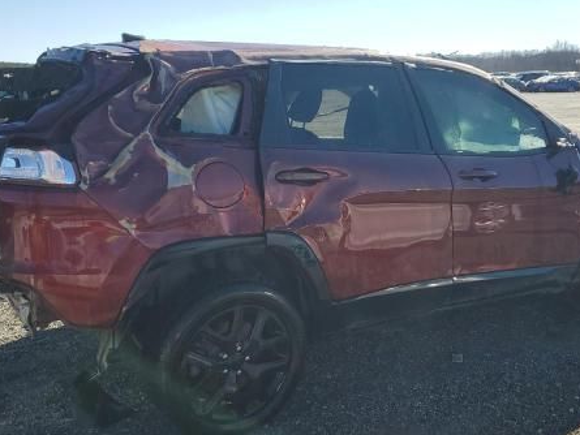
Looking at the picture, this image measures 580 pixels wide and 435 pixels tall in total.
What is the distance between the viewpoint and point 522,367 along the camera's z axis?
145 inches

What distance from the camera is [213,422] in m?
3.00

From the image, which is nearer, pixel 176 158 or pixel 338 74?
pixel 176 158

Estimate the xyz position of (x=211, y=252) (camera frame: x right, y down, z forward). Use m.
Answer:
(-0.37, 0.16, 2.91)

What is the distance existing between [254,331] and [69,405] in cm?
115

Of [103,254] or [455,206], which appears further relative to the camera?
[455,206]

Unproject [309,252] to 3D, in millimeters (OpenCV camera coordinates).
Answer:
(100, 175, 3099)

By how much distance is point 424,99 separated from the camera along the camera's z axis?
3.56m

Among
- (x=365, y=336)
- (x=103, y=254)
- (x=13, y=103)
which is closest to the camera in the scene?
(x=103, y=254)

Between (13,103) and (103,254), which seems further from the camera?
(13,103)

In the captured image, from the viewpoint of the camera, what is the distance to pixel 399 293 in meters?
3.42

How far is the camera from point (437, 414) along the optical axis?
10.6ft

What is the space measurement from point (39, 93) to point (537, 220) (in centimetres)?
299

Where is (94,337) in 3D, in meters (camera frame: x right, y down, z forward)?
(-1.15, 0.71, 3.67)

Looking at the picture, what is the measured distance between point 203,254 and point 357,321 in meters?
0.99

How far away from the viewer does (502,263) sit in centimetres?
375

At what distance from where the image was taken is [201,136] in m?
2.92

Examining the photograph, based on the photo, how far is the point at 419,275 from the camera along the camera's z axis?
11.3 feet

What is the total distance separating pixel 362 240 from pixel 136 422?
1.52 meters

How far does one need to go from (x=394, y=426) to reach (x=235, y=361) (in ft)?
2.93

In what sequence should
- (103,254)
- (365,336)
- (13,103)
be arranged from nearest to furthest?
(103,254)
(13,103)
(365,336)

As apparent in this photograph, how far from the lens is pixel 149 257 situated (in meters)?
2.79

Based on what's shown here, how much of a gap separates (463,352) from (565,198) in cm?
120
